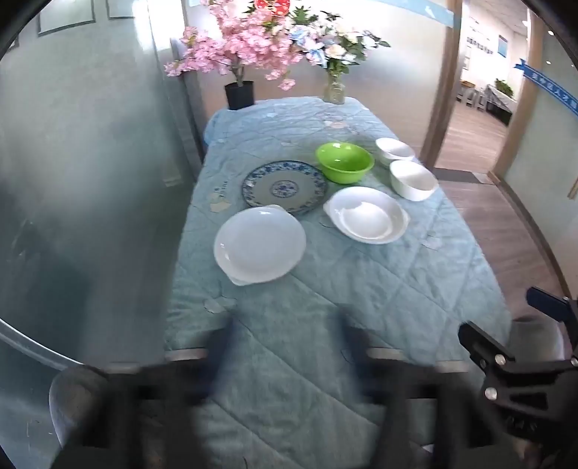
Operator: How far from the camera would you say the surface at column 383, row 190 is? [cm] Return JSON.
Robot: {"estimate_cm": 46.1}
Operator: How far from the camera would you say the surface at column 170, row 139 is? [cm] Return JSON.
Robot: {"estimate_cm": 87.8}
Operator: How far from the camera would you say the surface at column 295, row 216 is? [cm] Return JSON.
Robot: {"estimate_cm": 41.9}
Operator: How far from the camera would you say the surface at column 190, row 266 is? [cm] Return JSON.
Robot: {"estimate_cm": 35.7}
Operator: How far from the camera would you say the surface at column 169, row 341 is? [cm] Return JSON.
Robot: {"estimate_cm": 27.3}
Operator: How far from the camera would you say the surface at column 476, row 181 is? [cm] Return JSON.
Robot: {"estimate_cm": 131.5}
